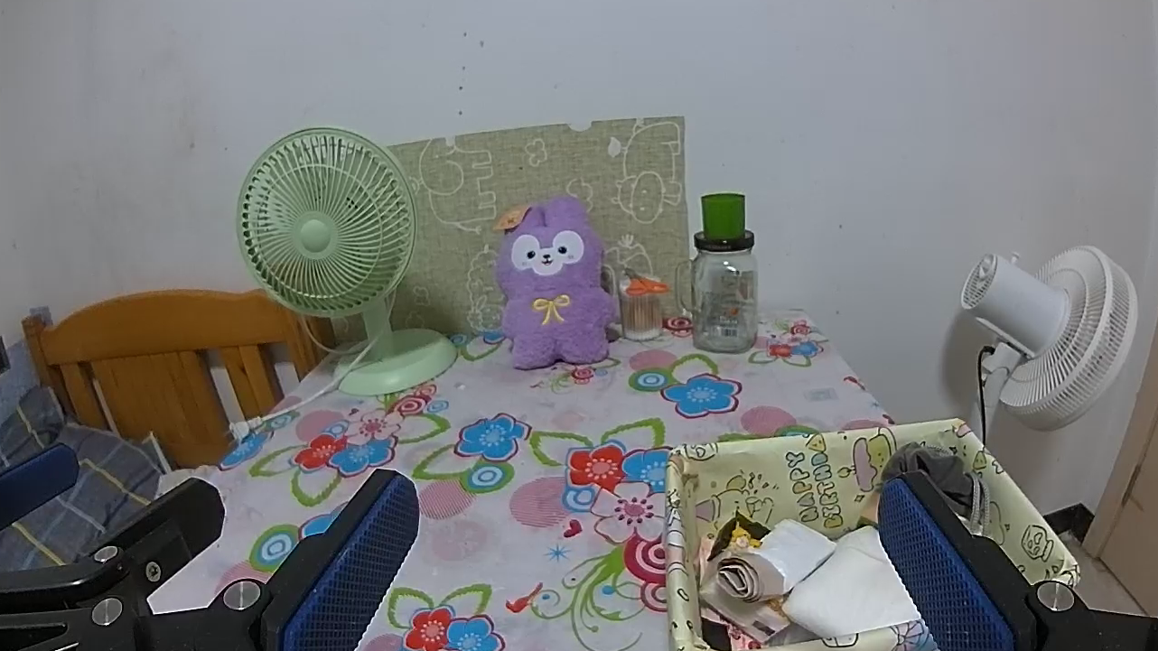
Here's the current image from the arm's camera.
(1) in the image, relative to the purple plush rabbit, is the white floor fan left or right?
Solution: right
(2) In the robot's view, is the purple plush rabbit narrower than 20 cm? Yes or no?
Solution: Yes.
